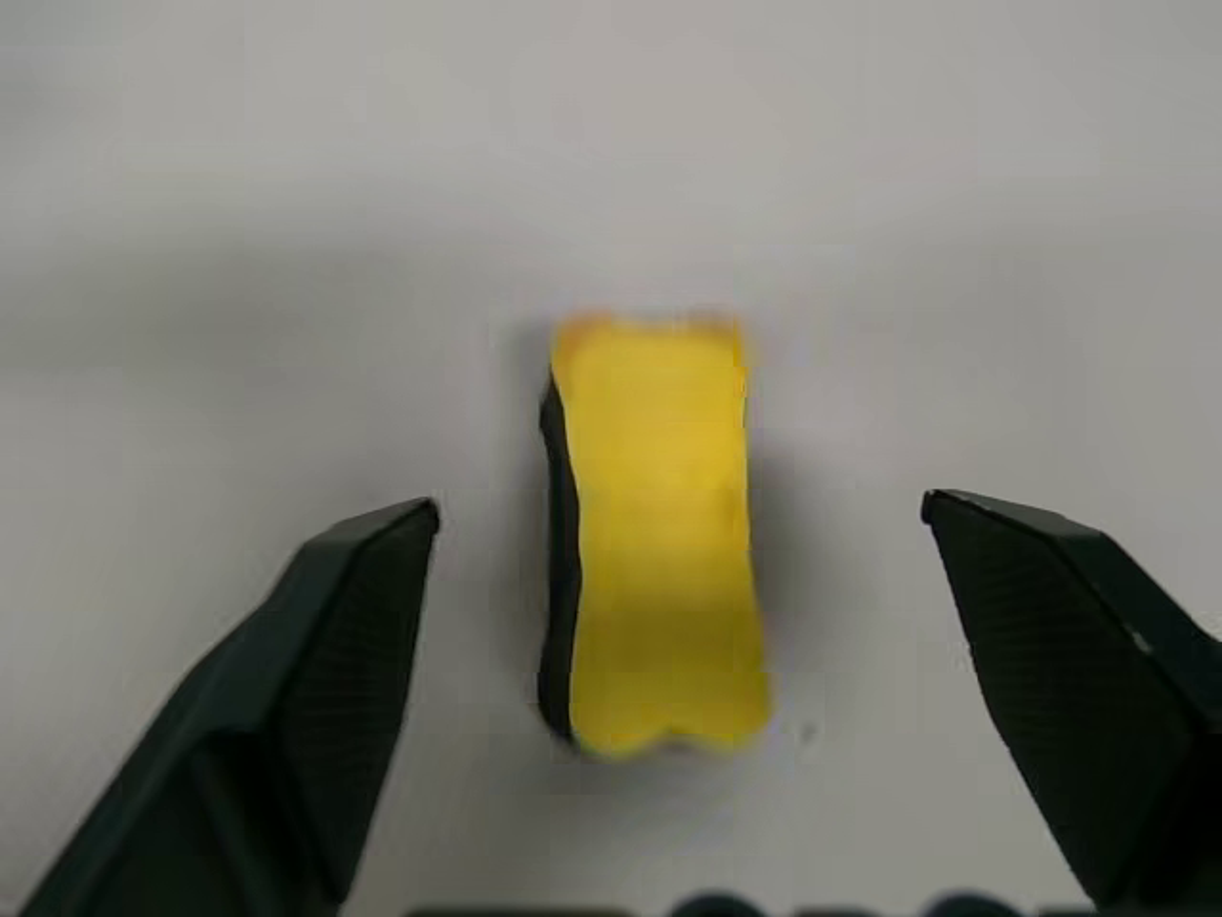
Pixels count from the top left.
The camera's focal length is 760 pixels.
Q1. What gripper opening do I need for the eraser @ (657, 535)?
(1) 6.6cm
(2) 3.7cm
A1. (2)

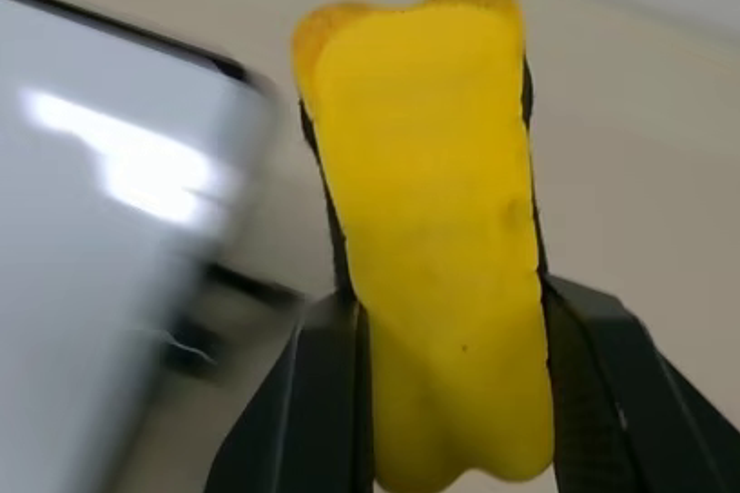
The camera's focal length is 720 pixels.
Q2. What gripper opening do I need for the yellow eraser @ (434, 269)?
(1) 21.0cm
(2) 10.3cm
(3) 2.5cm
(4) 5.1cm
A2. (3)

